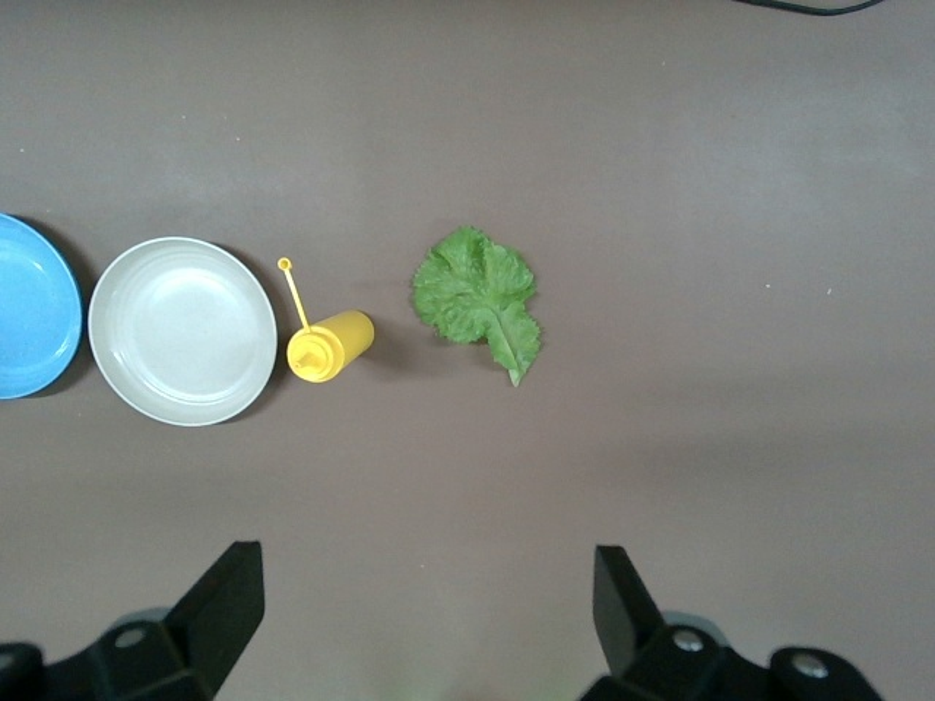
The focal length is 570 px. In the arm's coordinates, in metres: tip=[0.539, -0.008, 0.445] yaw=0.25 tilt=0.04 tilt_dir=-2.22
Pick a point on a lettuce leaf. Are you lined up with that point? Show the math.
Lettuce leaf: pixel (472, 284)
Going straight down, the gripper lands at: (469, 351)
Offset right in the picture ≈ 0.005 m
Offset up in the picture ≈ 0.072 m
Picture right, in the arm's axes = (cos(yaw), sin(yaw)) = (cos(0.25), sin(0.25)) = (0.969, 0.247)
Picture up, in the arm's axes = (-sin(yaw), cos(yaw)) = (-0.247, 0.969)
Move = offset right × picture right + offset up × picture up = 0.005 × (0.969, 0.247) + 0.072 × (-0.247, 0.969) = (-0.013, 0.071) m
Target = tip + move = (0.539, -0.008) + (-0.013, 0.071) = (0.526, 0.063) m
Distance to move = √((-0.013)² + 0.071²) = 0.072 m
Lined up (within 0.02 m)? 0.072 ≥ 0.02, so no
